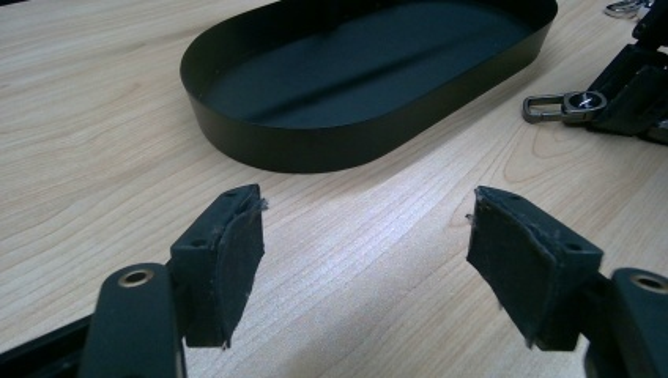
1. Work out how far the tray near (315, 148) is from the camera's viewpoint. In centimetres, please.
About 17.1 cm from the camera.
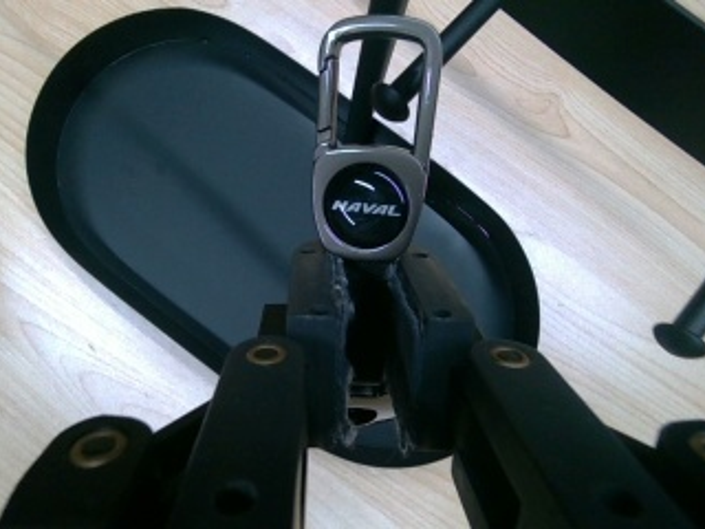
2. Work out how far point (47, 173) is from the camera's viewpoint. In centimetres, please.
About 25.9 cm from the camera.
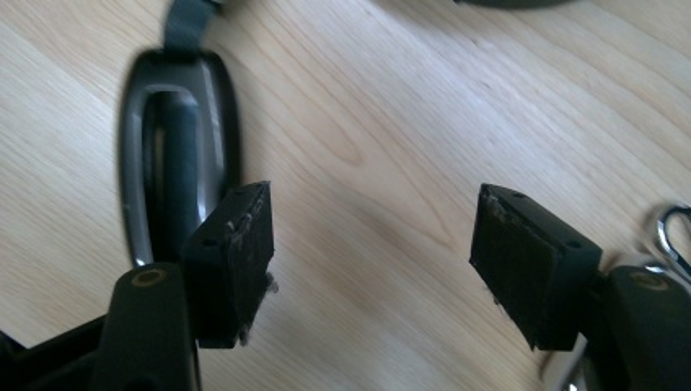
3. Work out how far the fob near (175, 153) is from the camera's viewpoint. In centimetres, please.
About 11.4 cm from the camera.
